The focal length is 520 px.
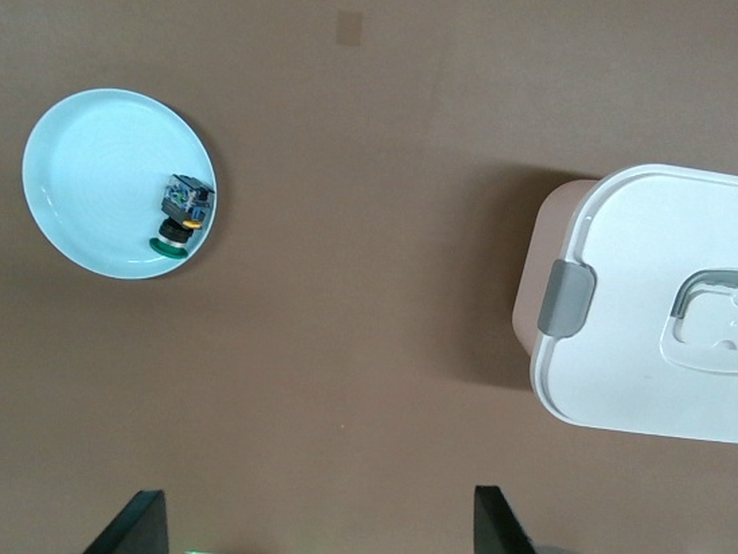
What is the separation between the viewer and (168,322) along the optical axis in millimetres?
568

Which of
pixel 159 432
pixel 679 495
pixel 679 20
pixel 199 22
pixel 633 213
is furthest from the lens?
pixel 679 495

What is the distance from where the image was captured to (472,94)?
53.3 centimetres

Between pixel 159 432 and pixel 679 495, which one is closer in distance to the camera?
pixel 159 432

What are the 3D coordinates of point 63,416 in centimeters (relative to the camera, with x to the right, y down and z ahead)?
(-35.6, 16.2, 58.8)

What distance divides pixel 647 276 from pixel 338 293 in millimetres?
301

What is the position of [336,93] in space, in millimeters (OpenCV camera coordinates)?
(-32, -181, 522)

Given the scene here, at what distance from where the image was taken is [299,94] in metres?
0.519

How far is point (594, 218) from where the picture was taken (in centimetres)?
41.6

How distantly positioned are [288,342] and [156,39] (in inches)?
13.03

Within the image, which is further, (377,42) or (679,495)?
(679,495)

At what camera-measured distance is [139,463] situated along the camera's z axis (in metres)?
0.613

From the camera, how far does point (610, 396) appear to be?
0.462 metres

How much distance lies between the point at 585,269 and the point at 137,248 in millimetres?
434

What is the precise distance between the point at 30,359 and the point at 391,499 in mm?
462

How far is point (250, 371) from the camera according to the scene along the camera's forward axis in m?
0.593

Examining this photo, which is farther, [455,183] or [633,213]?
[455,183]

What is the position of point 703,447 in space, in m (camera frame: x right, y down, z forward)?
(0.439, 0.223, 0.678)

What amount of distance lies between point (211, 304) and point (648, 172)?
435 mm

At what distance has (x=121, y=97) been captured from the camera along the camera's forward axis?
49.6 cm

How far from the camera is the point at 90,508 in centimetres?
62.4

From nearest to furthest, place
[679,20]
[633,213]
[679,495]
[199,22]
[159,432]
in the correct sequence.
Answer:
[633,213], [199,22], [679,20], [159,432], [679,495]

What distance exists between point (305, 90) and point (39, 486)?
1.842 ft
